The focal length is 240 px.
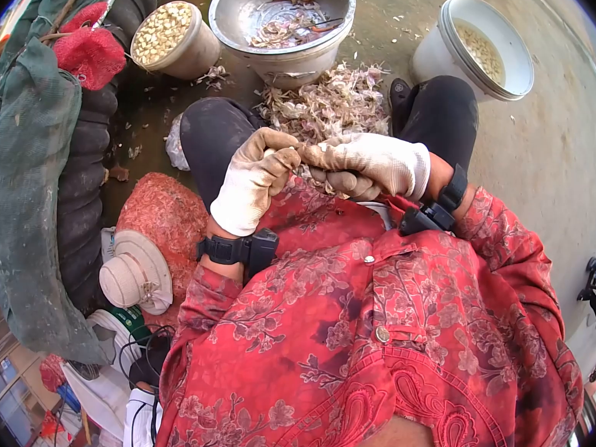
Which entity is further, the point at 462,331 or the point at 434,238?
the point at 434,238

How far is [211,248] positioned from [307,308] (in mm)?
159

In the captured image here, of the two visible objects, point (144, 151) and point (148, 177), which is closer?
point (148, 177)

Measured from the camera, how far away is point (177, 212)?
67.6cm

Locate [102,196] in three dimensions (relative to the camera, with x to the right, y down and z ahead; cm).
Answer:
(-97.6, -13.5, 87.5)

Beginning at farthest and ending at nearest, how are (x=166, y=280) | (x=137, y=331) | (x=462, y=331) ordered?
(x=137, y=331)
(x=166, y=280)
(x=462, y=331)

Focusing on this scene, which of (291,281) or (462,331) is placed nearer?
(462,331)

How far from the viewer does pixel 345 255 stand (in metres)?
0.22

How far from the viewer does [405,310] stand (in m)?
0.16

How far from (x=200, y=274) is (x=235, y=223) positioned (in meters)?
0.09

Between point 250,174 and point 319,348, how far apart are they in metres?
0.19

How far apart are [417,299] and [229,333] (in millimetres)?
173

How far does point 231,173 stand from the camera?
10.71 inches

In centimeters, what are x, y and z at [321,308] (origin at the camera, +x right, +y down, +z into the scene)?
(2.0, 7.0, 18.5)

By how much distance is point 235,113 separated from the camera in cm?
34.9

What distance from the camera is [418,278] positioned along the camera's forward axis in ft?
0.57

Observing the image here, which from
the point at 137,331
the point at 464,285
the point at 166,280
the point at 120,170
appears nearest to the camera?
the point at 464,285

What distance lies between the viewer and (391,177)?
234 mm

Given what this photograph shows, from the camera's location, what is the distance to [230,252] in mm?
295

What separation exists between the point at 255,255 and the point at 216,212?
0.08m

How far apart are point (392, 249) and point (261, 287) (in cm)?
14.0

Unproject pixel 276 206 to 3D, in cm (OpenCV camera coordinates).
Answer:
(-3.3, -2.6, 36.5)

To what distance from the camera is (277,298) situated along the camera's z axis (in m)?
0.22
